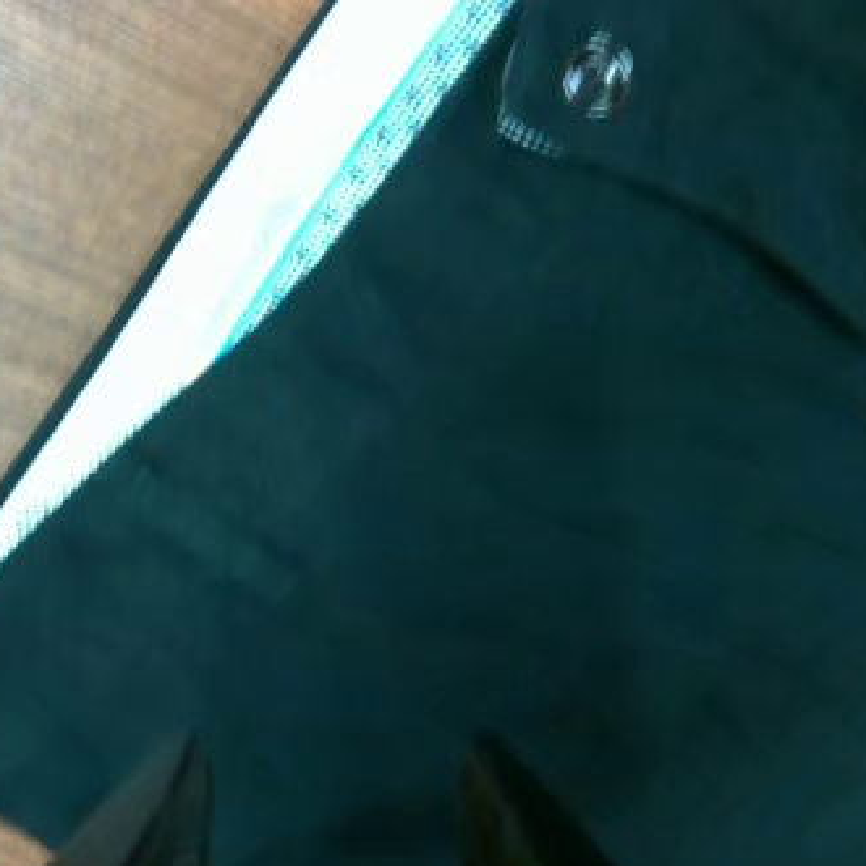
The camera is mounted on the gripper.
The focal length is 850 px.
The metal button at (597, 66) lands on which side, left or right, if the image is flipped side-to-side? left
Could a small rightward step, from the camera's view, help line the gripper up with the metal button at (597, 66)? yes
